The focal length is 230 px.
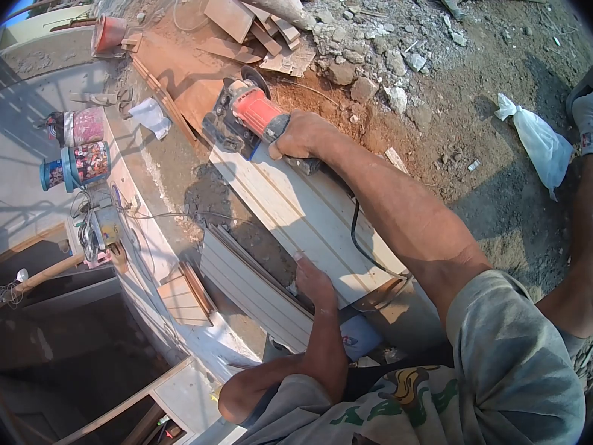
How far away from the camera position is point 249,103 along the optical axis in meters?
0.357

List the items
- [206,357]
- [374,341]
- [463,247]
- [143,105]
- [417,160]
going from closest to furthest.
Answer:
[463,247], [417,160], [374,341], [143,105], [206,357]

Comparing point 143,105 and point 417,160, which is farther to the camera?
point 143,105

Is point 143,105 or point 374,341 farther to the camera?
point 143,105

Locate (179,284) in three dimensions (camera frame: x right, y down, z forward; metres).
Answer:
(-0.461, 0.242, 0.809)

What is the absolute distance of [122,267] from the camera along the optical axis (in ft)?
5.211

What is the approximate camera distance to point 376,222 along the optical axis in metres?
0.245

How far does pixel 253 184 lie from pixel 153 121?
2.628 feet

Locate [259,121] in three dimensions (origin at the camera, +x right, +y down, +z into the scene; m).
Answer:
(-0.061, -0.167, 0.354)

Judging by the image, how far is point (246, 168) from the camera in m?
0.510

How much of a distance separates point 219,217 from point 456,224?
0.739 m

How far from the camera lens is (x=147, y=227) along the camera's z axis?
3.295ft

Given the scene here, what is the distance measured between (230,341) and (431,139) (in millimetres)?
993

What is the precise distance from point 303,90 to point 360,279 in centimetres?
43.8

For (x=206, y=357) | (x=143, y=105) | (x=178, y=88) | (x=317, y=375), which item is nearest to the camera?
(x=317, y=375)

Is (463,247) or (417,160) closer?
(463,247)

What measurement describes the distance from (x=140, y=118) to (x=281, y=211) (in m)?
0.971

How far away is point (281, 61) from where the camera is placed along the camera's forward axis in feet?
1.415

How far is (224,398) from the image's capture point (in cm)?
34.2

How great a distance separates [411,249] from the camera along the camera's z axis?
0.217 m

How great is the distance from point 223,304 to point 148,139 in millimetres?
949

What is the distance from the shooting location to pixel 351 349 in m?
0.473

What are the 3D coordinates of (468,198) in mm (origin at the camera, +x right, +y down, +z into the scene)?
(355, -51, 381)
